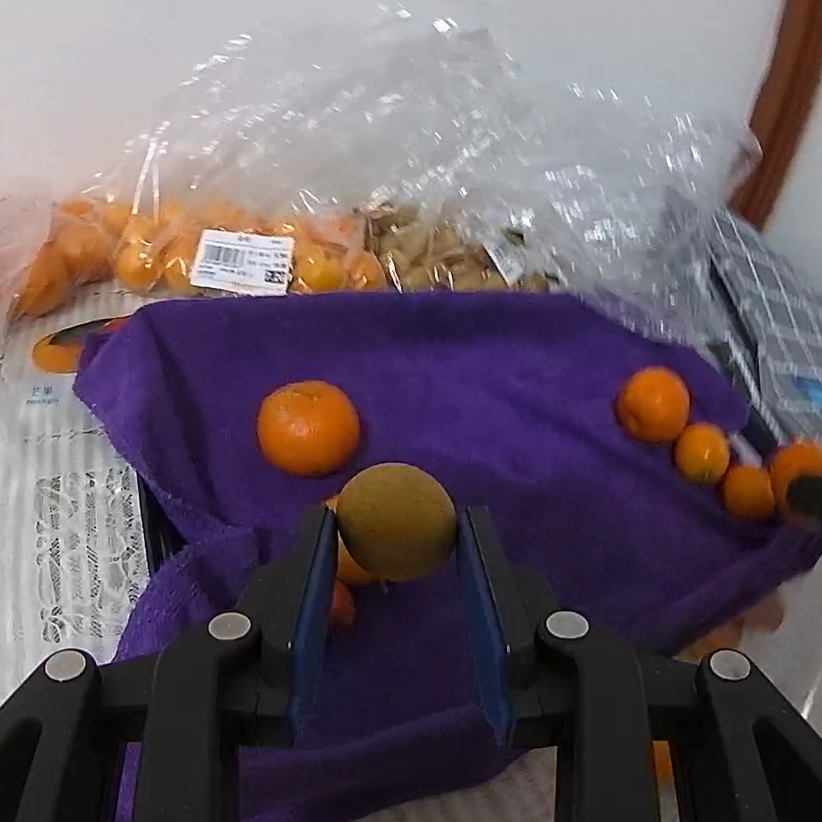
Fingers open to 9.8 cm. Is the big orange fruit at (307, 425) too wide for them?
No.
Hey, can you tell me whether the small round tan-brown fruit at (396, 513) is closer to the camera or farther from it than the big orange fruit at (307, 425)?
closer
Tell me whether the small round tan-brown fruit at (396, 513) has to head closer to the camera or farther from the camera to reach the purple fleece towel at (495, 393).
farther
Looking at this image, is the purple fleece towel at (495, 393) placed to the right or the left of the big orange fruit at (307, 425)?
right
